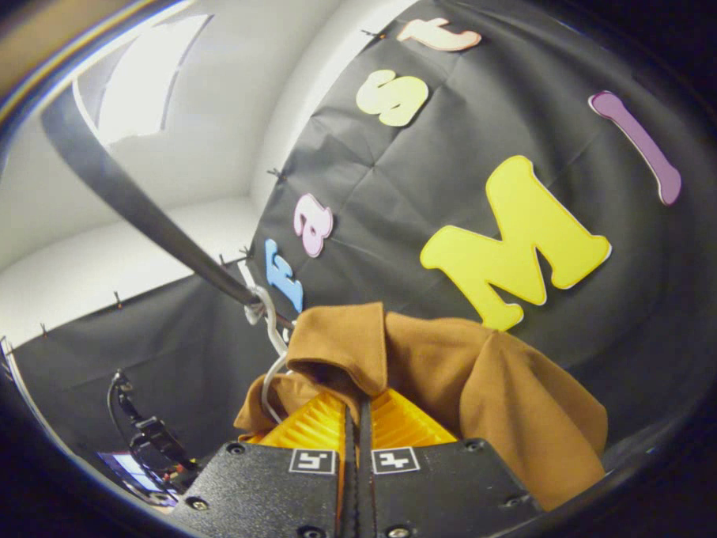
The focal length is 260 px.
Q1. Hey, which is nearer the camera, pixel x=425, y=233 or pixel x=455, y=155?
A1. pixel x=455, y=155

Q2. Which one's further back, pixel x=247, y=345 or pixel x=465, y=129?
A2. pixel x=247, y=345

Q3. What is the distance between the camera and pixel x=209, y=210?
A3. 77.9 inches

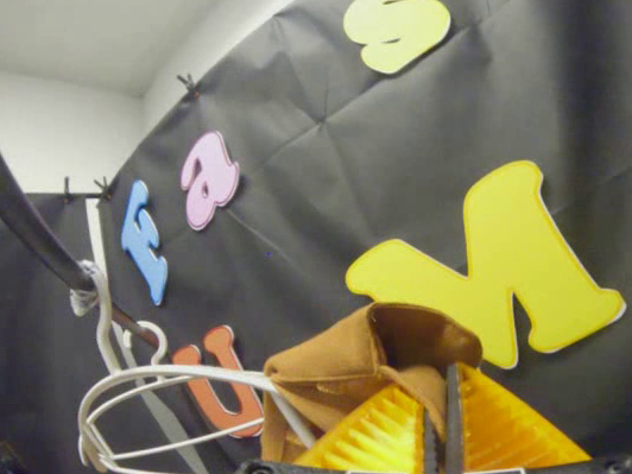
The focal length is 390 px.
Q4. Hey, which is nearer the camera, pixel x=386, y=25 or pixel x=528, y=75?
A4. pixel x=528, y=75

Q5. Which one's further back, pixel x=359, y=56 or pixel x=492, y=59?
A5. pixel x=359, y=56

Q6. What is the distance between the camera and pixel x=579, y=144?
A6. 15.9 inches

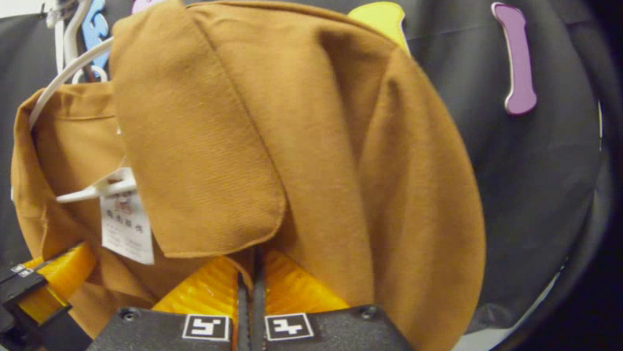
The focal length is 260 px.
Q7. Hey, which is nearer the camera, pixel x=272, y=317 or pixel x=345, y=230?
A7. pixel x=272, y=317

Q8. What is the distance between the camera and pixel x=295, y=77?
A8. 3.3 inches

